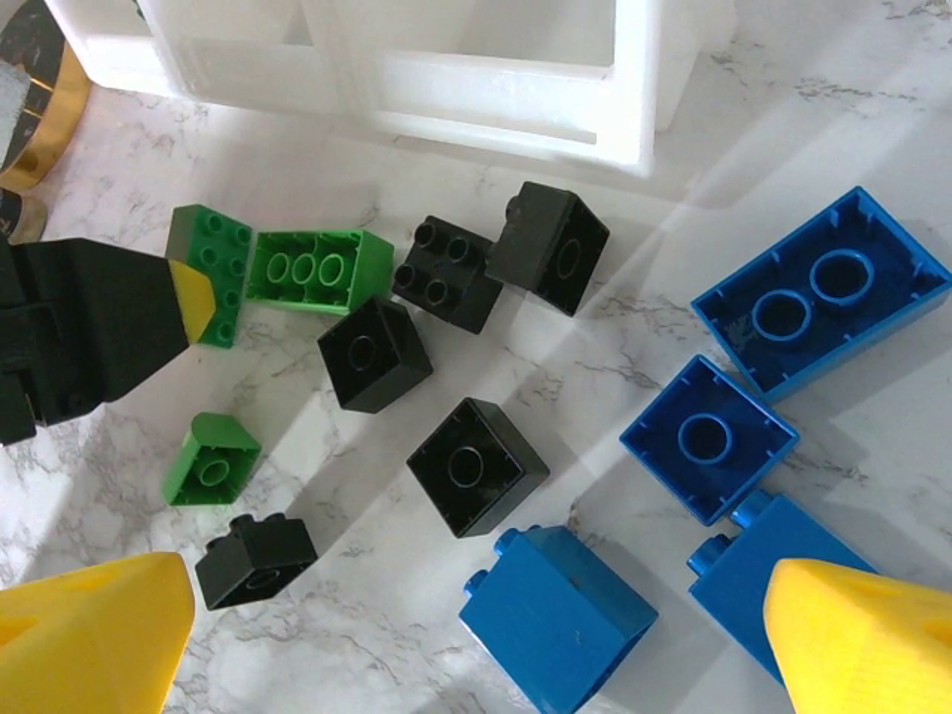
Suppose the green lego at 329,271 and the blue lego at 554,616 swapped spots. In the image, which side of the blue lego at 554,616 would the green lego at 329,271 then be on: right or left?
Right.
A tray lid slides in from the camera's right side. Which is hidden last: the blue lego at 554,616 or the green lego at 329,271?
The green lego.
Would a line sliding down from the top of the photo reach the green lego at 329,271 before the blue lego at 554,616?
Yes.
